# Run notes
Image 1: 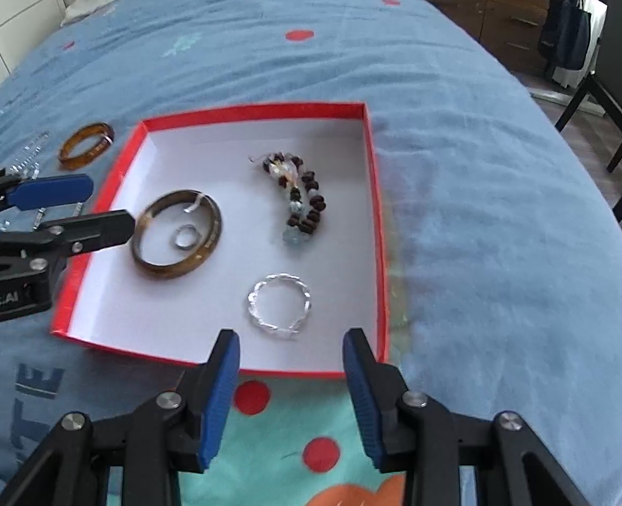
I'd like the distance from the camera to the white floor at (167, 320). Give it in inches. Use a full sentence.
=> The range from the camera to the white floor at (167, 320) is 8.0 inches.
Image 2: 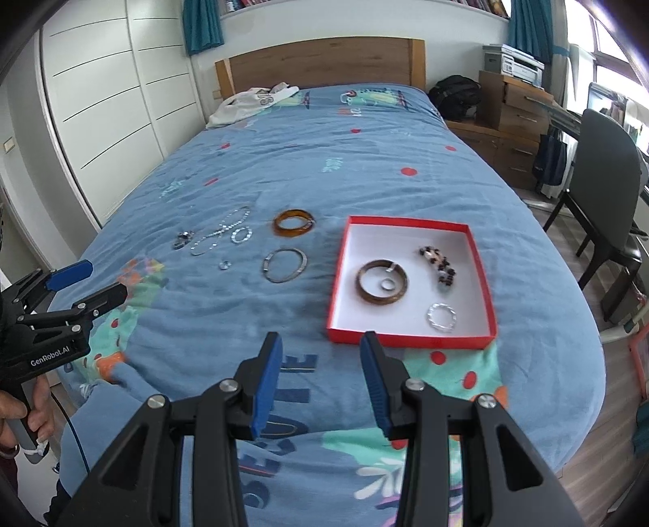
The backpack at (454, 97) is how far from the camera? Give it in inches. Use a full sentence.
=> The depth at the backpack at (454, 97) is 45.1 inches.
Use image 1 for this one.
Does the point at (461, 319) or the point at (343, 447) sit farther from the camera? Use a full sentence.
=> In terms of distance to the camera, between the point at (461, 319) and the point at (343, 447) the larger belongs to the point at (461, 319).
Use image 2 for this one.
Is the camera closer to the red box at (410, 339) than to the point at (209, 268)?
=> yep
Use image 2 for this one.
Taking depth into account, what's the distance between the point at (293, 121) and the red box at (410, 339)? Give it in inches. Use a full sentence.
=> In the real scene, the point at (293, 121) and the red box at (410, 339) are separated by 44.2 inches, point to point.
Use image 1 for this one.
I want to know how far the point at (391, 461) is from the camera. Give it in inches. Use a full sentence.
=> Measured from the camera, the point at (391, 461) is 2.5 inches away.
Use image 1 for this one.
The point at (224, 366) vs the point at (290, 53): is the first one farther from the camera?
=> nope
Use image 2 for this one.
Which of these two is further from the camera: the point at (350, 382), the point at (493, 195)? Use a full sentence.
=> Looking at the point at (350, 382) and the point at (493, 195), the one further back is the point at (493, 195).
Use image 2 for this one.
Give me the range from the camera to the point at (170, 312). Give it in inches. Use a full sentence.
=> The estimated depth of the point at (170, 312) from the camera is 14.0 inches.
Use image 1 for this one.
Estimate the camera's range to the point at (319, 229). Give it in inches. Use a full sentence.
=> Seen from the camera, the point at (319, 229) lies at a depth of 9.0 inches.
